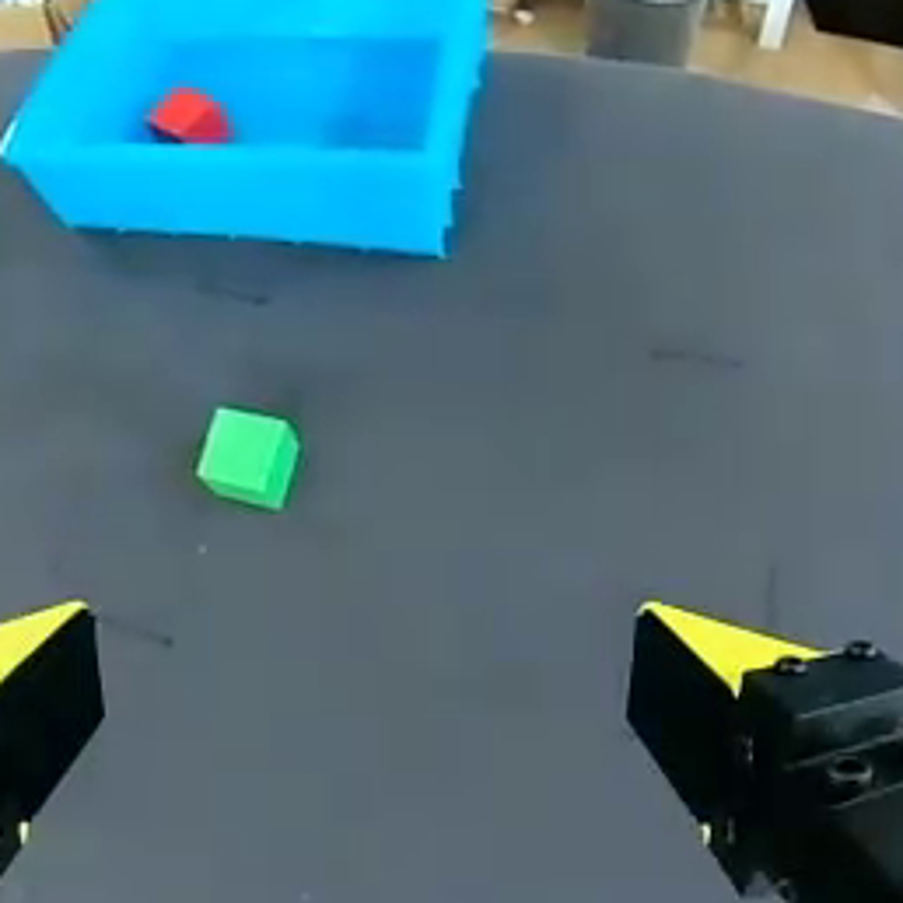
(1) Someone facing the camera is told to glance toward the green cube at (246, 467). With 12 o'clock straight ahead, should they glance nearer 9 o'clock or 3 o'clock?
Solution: 3 o'clock
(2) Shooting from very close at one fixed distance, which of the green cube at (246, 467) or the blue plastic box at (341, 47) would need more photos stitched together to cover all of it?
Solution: the blue plastic box
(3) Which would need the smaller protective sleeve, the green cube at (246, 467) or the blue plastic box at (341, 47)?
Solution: the green cube
